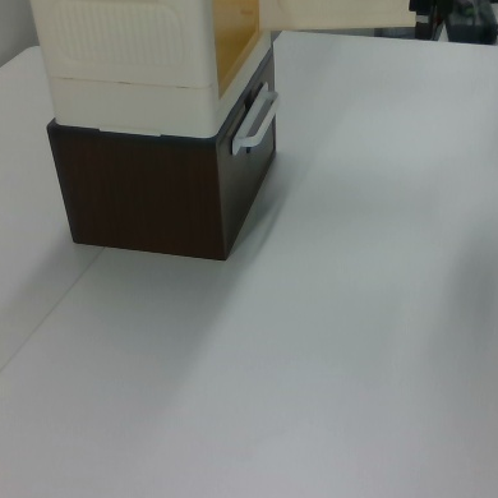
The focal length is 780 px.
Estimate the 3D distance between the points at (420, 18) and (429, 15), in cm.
1.2
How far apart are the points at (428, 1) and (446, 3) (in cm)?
12.6
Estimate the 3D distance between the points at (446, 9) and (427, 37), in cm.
9.8
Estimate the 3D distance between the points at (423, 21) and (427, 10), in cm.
3.2
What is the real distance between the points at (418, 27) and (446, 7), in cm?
10.1
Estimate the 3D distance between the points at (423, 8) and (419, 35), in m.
0.05
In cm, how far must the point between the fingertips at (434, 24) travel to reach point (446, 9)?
4.4
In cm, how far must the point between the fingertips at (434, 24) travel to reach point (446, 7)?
4.5
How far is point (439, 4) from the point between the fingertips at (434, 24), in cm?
4.6
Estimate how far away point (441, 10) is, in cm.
108.9
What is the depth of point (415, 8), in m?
0.98
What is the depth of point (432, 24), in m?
1.01
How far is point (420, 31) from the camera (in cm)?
101.6
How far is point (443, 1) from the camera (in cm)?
108.0
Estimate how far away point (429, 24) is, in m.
1.01
